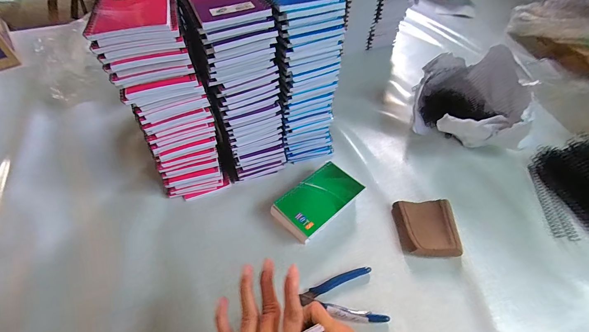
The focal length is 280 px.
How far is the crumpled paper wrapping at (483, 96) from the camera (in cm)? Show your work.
Edges: (412, 104), (536, 104)
True size ≈ 23.8 cm
Size in pixels = 536 − 412 = 124 px
Depth = focal length × true size / size in pixels = 280 × 23.8 / 124 = 53.7 cm
